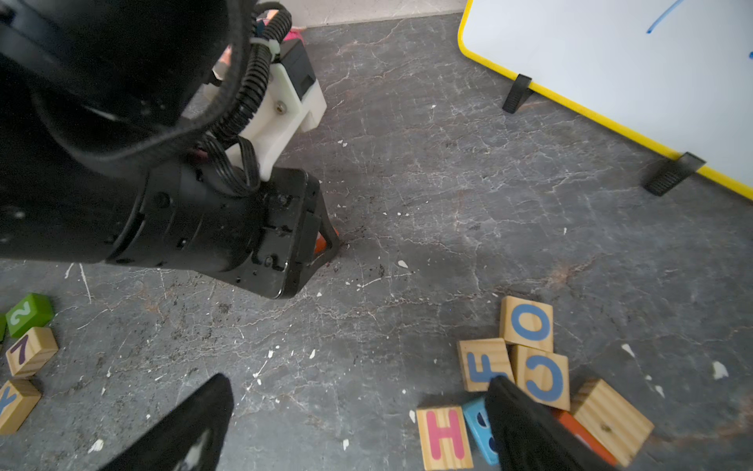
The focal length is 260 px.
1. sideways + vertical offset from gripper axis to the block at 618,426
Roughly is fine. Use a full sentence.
It's 149 mm to the right and 74 mm down in the gripper's frame.
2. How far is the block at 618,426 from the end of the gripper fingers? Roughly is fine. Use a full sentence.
The Euclidean distance from the gripper fingertips to the block at 618,426 is 169 mm.
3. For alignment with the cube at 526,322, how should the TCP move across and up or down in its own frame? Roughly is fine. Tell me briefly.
Move 113 mm to the right and 45 mm down.
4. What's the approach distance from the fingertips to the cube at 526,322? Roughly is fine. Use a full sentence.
The gripper's remaining advance to be level with the cube at 526,322 is 77 mm.
